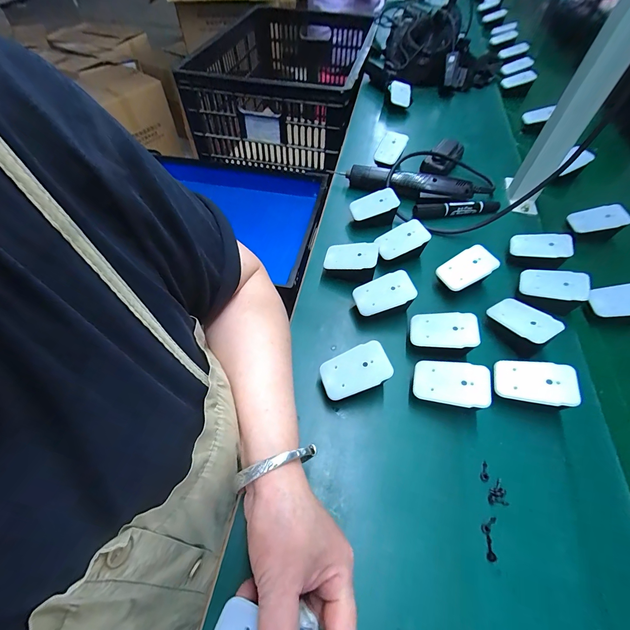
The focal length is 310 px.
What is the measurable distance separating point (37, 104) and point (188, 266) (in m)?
0.10

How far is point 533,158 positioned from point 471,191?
10.5 centimetres

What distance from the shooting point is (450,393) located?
30.0 cm

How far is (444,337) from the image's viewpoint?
0.34 meters

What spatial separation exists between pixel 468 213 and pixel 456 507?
41.2 cm

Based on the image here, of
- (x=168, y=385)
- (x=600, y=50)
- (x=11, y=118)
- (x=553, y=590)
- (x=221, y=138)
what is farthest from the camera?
(x=221, y=138)

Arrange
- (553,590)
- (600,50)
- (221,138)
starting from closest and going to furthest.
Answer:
1. (553,590)
2. (600,50)
3. (221,138)

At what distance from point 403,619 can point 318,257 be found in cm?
37.0

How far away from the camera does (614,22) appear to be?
35.0cm

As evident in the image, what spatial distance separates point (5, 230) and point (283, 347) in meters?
0.19

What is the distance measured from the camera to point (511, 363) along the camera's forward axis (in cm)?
32.5

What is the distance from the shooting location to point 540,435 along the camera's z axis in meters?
0.31

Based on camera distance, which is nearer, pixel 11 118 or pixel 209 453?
pixel 11 118

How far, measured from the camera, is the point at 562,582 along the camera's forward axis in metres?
0.25

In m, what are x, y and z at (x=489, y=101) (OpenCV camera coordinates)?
(0.400, -0.490, 0.709)

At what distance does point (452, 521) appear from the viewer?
271mm

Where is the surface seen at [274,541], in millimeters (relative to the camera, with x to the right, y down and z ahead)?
(-24, 136, 186)

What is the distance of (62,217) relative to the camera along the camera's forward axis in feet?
0.48

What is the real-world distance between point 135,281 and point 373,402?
257 millimetres

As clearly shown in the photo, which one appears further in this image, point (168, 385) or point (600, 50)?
point (600, 50)

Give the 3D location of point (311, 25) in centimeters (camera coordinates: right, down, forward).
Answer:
(-1.4, -113.8, 121.7)

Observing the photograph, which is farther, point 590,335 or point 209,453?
point 590,335

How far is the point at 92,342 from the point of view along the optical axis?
15.1 centimetres
